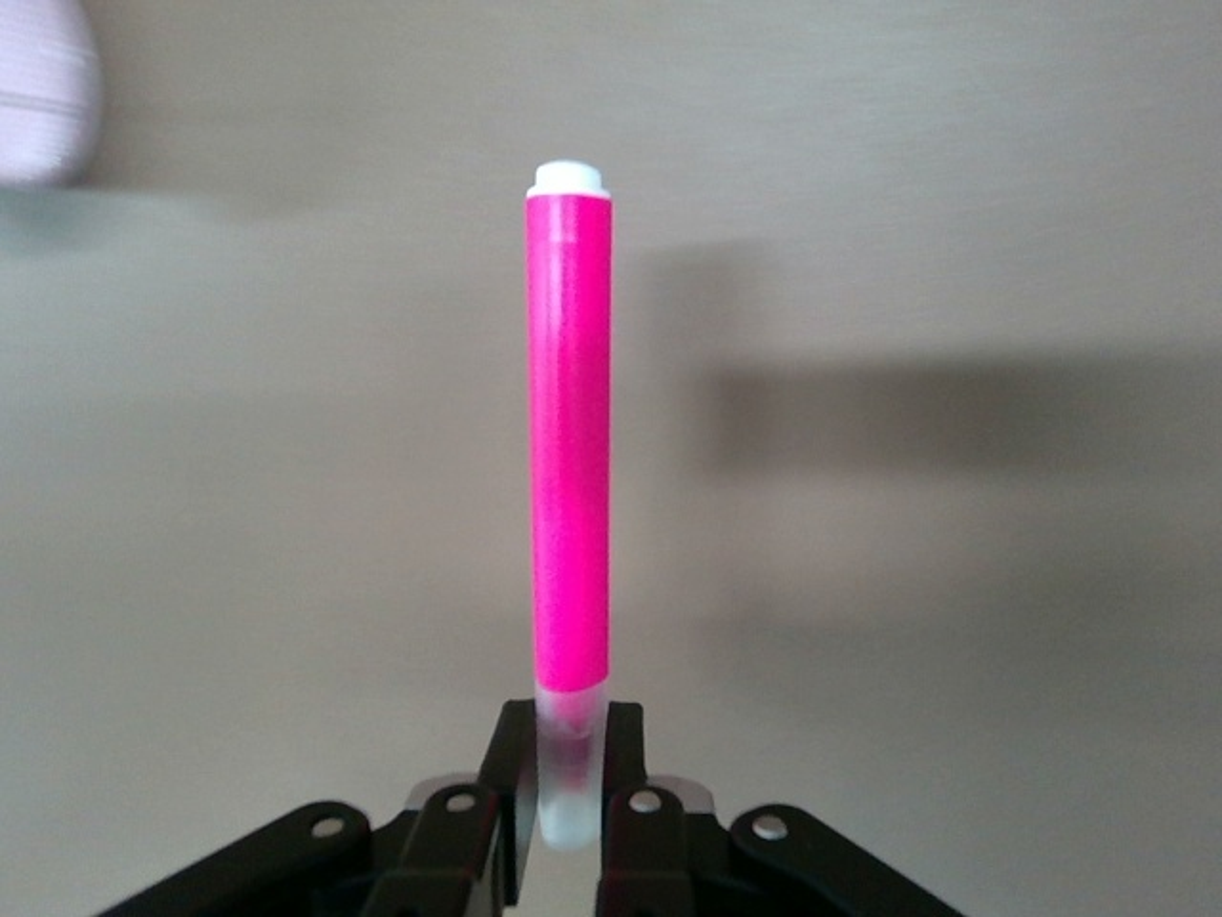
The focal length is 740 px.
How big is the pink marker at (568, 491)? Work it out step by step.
Real size ≈ 12.7 cm
Endpoints: (568, 163), (568, 847)
Size in pixels = 847 - 163 = 684 px
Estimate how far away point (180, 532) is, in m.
0.277
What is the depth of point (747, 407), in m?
0.197
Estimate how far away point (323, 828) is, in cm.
10.8
